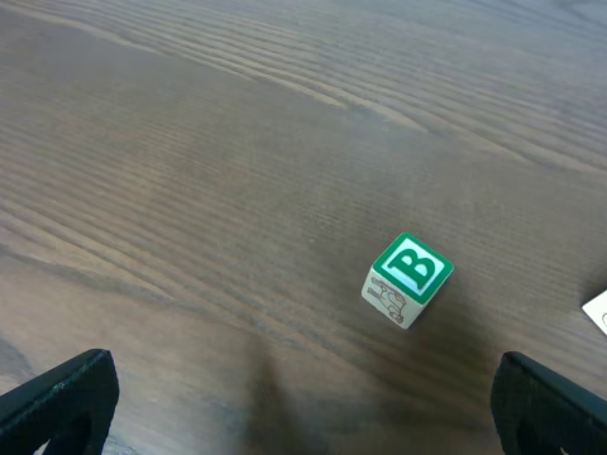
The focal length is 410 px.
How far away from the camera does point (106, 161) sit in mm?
260

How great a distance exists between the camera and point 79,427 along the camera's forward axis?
82 millimetres

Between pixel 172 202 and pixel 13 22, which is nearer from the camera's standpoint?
pixel 172 202

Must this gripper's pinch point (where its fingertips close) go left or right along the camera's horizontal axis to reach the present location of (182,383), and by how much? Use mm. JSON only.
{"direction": "left", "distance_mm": 54}

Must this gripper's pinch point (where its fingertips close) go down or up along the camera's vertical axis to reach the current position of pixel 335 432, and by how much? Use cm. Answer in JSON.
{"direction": "down", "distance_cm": 5.7}

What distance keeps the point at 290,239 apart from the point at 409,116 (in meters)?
0.14

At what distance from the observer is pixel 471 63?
0.34 m

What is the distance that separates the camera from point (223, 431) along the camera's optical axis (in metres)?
0.18

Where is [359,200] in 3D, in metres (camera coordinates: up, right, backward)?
(0.017, 0.035, -0.254)

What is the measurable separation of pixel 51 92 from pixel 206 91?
0.11m

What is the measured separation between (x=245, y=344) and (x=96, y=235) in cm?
10.6

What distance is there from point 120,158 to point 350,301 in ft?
0.56

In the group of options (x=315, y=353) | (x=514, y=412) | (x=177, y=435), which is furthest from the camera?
(x=315, y=353)

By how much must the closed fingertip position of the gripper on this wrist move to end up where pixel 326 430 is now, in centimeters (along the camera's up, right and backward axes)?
(-5.6, 1.2, -8.5)

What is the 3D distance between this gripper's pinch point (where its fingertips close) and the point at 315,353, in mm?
108

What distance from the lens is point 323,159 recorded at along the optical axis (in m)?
0.27

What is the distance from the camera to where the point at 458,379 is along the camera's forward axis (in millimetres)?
196

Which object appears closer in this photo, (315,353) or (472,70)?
(315,353)

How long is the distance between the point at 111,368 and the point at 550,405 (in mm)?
92

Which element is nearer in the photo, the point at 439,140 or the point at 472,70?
the point at 439,140

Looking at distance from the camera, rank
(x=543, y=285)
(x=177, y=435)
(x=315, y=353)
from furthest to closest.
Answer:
(x=543, y=285) → (x=315, y=353) → (x=177, y=435)

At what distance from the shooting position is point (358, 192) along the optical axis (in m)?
0.26

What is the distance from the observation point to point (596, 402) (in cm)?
6.9

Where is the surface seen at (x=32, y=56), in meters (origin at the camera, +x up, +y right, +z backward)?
(0.134, -0.212, -0.317)

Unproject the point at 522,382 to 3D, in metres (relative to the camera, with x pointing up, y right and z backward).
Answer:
(-0.032, 0.045, -0.084)

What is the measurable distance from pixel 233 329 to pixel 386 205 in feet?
0.39

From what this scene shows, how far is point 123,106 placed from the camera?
0.29 metres
